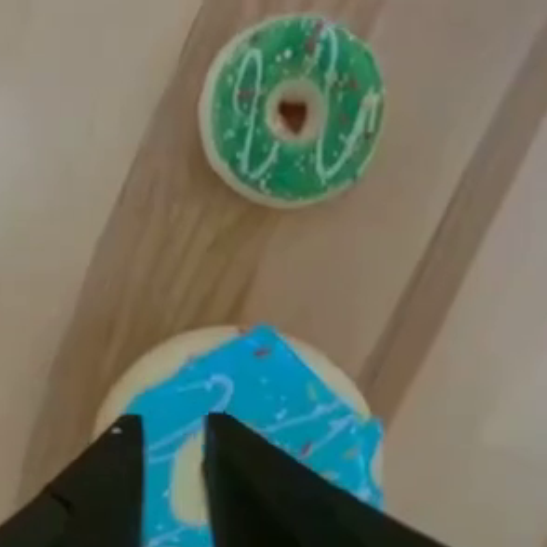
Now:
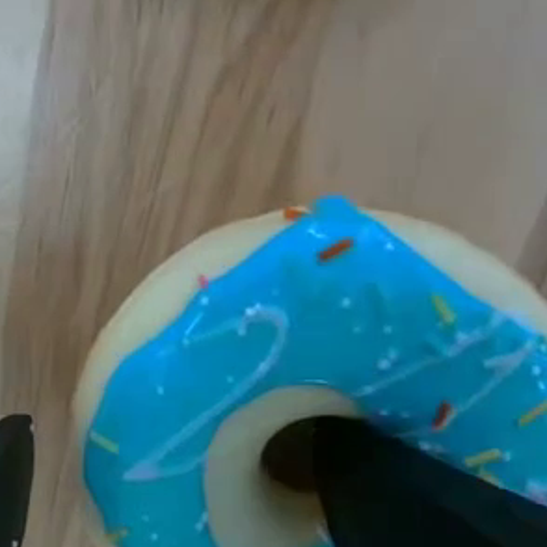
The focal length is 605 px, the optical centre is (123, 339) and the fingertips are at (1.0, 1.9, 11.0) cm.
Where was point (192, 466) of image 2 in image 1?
[167, 458]
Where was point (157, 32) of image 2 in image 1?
[181, 212]
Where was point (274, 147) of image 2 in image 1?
[235, 288]
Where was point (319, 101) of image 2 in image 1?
[262, 269]
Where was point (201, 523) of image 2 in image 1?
[165, 494]
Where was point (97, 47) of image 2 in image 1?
[147, 212]
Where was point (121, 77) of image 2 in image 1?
[157, 230]
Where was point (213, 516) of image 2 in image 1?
[171, 491]
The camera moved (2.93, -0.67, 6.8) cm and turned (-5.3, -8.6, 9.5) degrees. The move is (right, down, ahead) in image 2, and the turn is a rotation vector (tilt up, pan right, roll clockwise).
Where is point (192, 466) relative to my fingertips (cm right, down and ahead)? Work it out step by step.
Match in image 1: (167, 458)
Lens distortion: small
Without the rotation = (167, 458) rotated by (5.3, 8.6, -9.5) degrees = (273, 387)
Parallax in x = 273 - 192 = 81 px
Pixels from centre = 273 - 123 = 150 px
Depth = (focal length · move right - pixels from centre · move ahead) / parallax = (605 · 2.93 - 150 · 6.8) / 81 = (1772.65 - 1020) / 81 = 752.65 / 81 = 9.3 cm
Right of the camera = (x - centre x) · depth / focal length = (192 - 123) · 9.3 / 605 = 1.1 cm
Down from the camera = (y - centre y) · depth / focal length = (466 - 339) · 9.3 / 605 = 2.0 cm
From the fingertips = (right, down, depth) - fingertips = (1.1, 2.0, 9.3) - (1.0, 1.9, 11.0) = (0.1, 0.1, -1.7) cm
Between the fingers? yes
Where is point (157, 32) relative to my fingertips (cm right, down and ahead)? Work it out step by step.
Match in image 1: (181, 212)
Lens distortion: small
Without the rotation = (181, 212) rotated by (5.3, 8.6, -9.5) degrees = (249, 133)
Parallax in y = 133 - 32 = 101 px
Pixels from centre = 133 - 339 = -206 px
Depth = (focal length · move down - pixels from centre · move ahead) / parallax = (605 · (-0.67) - (-206) · 6.8) / 101 = (-405.35 - (-1400.8)) / 101 = 995.45 / 101 = 9.9 cm
Right of the camera = (x - centre x) · depth / focal length = (157 - 123) · 9.9 / 605 = 0.6 cm
Down from the camera = (y - centre y) · depth / focal length = (32 - 339) · 9.9 / 605 = -5.0 cm
From the fingertips = (right, down, depth) - fingertips = (0.6, -5.0, 9.9) - (1.0, 1.9, 11.0) = (-0.4, -6.9, -1.1) cm
Between the fingers? no
